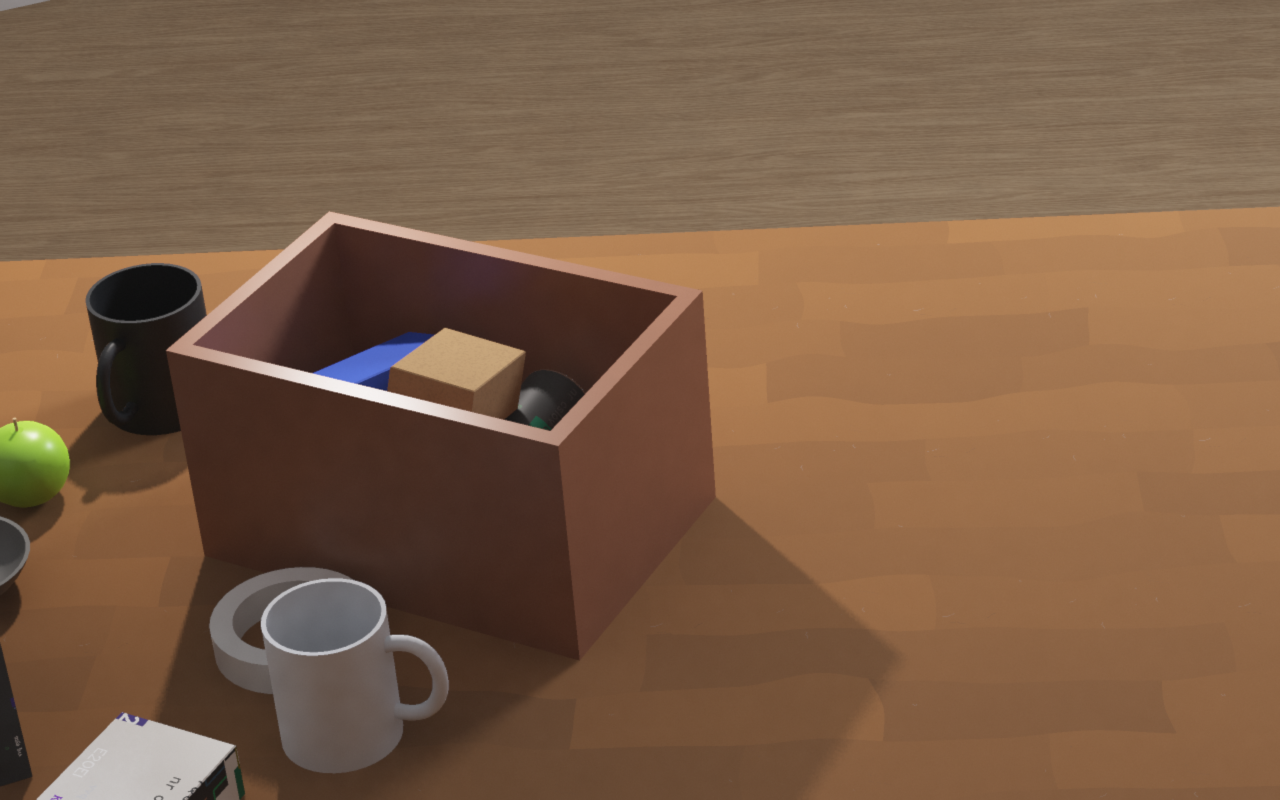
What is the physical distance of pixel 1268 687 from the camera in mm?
1786

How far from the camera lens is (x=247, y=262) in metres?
2.323

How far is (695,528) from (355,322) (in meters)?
0.300

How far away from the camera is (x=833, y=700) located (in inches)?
71.01

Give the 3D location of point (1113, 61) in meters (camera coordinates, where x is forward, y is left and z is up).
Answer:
(4.553, -0.760, 0.543)

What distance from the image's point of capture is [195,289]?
6.953 ft

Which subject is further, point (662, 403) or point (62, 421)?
point (62, 421)

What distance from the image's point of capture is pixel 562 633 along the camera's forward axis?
1.850 metres

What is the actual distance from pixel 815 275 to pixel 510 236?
199.9 cm

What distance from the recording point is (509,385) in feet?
6.236

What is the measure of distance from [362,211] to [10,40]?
95.3cm

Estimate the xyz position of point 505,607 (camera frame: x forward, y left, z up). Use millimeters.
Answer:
(1863, 88, -136)

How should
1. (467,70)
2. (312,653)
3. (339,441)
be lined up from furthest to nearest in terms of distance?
(467,70) > (339,441) > (312,653)

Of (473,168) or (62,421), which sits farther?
(473,168)

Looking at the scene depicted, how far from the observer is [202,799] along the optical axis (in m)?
1.721

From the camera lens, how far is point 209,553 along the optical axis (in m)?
1.978

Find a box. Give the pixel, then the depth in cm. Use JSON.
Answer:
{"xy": [461, 374], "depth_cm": 186.1}

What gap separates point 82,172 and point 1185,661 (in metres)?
2.976
